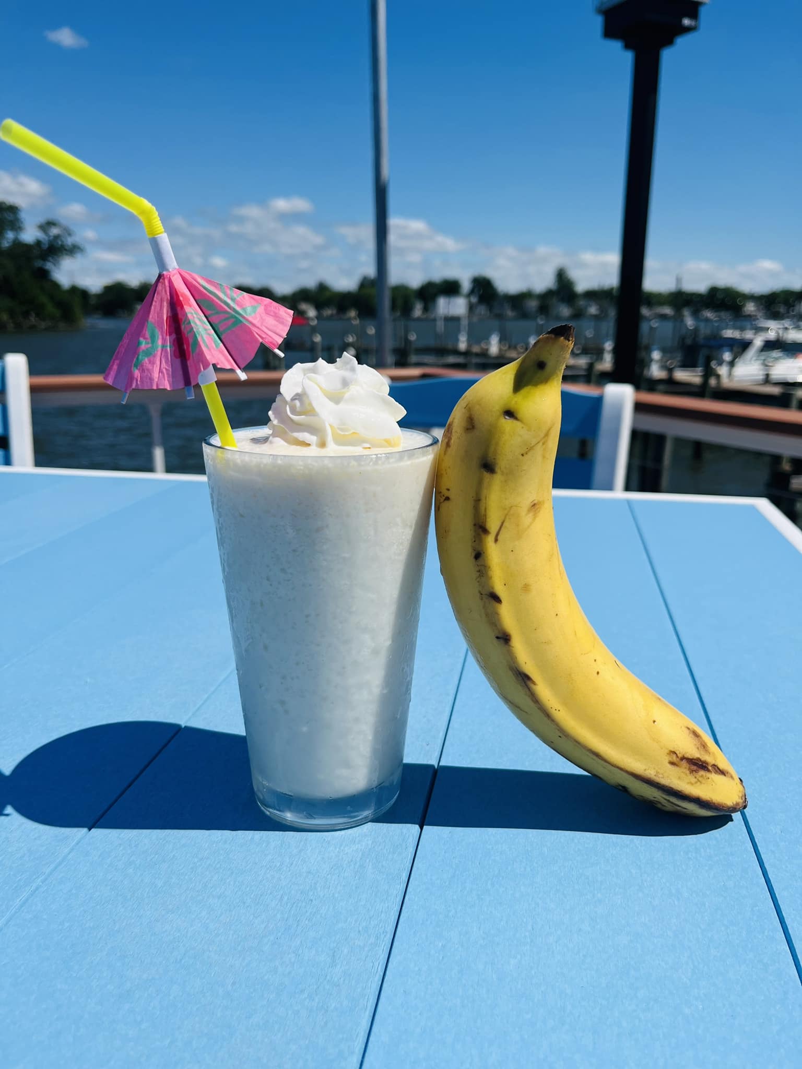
Along the viewing direction, how far away is the ripe banana? Reply in plain English.
Approximately 39.3 cm.
Along the viewing direction, how far away is the yellow bending straw at (218, 415)? Reply in plain English.
Approximately 37.9 cm.
Along the viewing direction, how far away is the frozen banana drink? Reply in plain English.
Approximately 38.1 cm.
Along the viewing direction, how far away is the surface at (478, 547)? Reply in plain English.
Approximately 38.3 cm.
Along the viewing direction, how far away is the surface at (480, 842)? Reply in plain English.
Approximately 39.6 cm.
Along the viewing direction, how far away is the surface at (563, 861)? Reply in plain English.
Approximately 38.8 cm.
